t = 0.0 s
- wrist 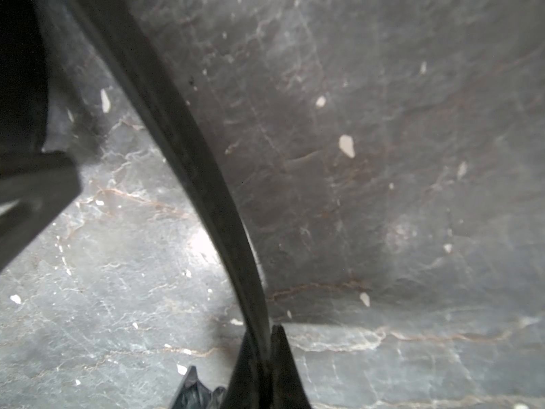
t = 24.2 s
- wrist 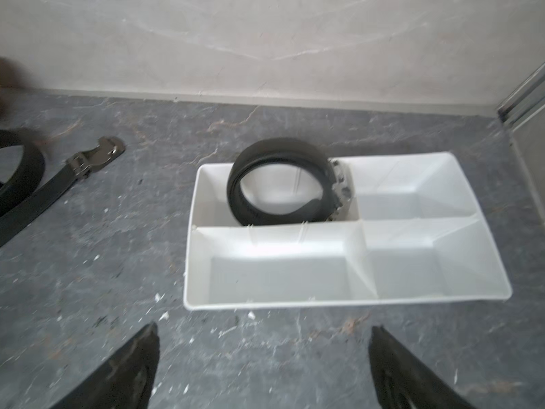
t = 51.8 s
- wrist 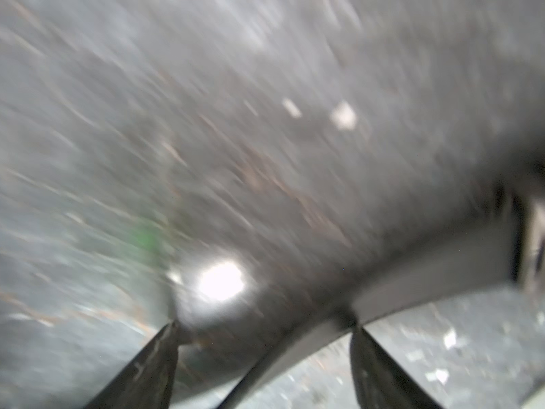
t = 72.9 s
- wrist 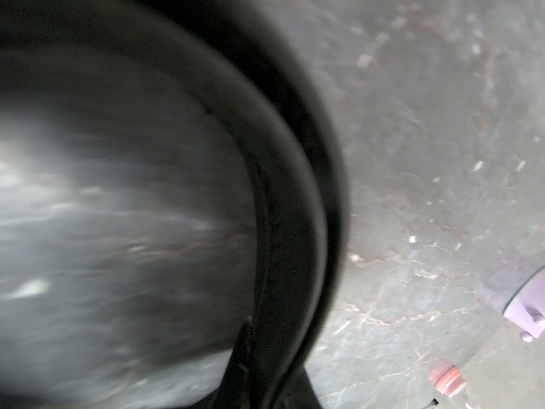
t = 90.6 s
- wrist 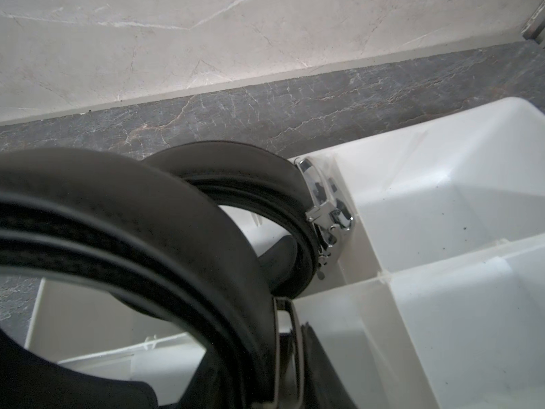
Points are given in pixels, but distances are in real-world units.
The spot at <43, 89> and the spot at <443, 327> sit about 53.3 cm from each other.
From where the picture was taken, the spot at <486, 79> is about 27.2 cm away.
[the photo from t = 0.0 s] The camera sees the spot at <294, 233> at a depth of 8.6 cm.
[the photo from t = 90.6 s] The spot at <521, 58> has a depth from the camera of 28.2 cm.
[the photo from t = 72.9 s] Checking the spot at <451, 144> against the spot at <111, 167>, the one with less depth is the spot at <111, 167>.
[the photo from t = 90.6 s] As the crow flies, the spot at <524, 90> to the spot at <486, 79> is 3.7 cm.
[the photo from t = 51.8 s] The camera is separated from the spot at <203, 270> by 8.3 cm.
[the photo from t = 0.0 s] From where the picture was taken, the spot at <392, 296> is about 8.8 cm away.
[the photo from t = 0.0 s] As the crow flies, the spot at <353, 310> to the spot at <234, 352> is 6.5 cm.
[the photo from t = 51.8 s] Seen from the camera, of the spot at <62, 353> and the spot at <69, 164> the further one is the spot at <62, 353>.
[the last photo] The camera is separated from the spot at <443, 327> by 16.9 cm.
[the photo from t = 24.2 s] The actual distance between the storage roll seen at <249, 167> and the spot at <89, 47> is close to 40.5 cm.
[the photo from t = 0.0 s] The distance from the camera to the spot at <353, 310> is 9.4 cm.
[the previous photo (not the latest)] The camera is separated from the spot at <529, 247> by 23.3 cm.
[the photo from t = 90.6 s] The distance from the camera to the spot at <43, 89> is 32.2 cm.
